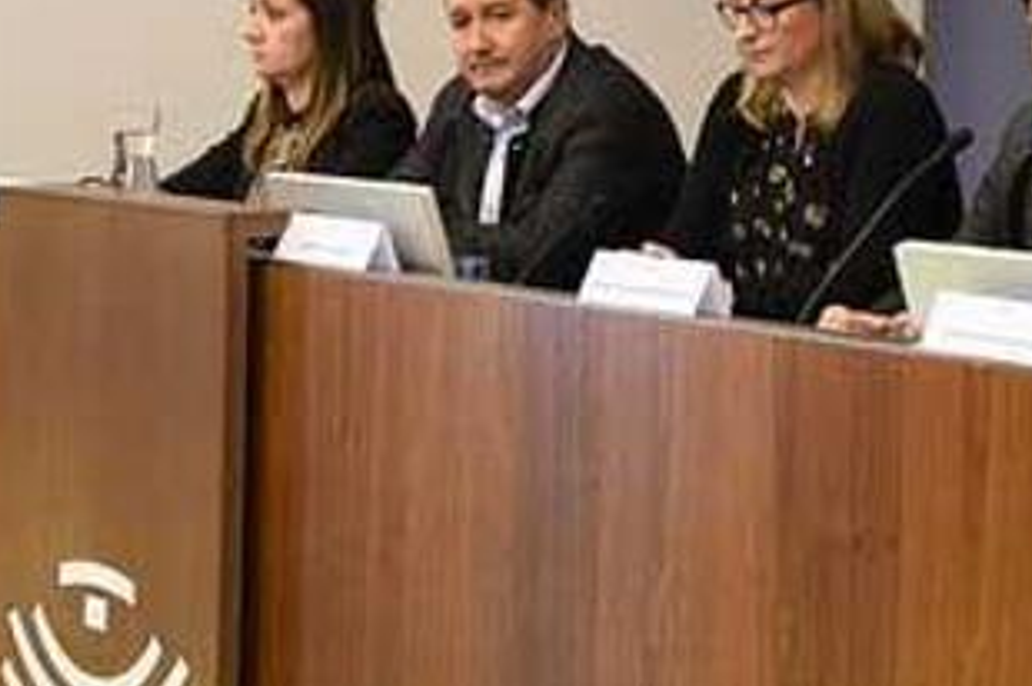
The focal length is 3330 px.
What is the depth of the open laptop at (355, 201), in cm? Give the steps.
Opposite edges: (258, 184), (455, 272)
Actual size parallel to the image plane ≈ 21.3 cm
Size in pixels = √((455 − 258)² + (272 − 184)²) = 216 px
Depth = focal length × actual size / size in pixels = 3330 × 21.3 / 216 = 328.4 cm
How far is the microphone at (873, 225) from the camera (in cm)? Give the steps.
Opposite edges: (957, 127), (807, 324)
Actual size parallel to the image plane ≈ 27.0 cm
Size in pixels = √((957 − 807)² + (324 − 127)²) = 248 px
Depth = focal length × actual size / size in pixels = 3330 × 27.0 / 248 = 362.5 cm
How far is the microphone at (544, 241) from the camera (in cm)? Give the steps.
Opposite edges: (498, 245), (598, 244)
Actual size parallel to the image plane ≈ 12.2 cm
Size in pixels = √((598 − 498)² + (245 − 244)²) = 100 px
Depth = focal length × actual size / size in pixels = 3330 × 12.2 / 100 = 406.3 cm
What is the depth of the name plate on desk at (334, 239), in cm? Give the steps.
Opposite edges: (273, 247), (399, 260)
Actual size parallel to the image plane ≈ 12.5 cm
Size in pixels = √((399 − 273)² + (260 − 247)²) = 127 px
Depth = focal length × actual size / size in pixels = 3330 × 12.5 / 127 = 327.8 cm
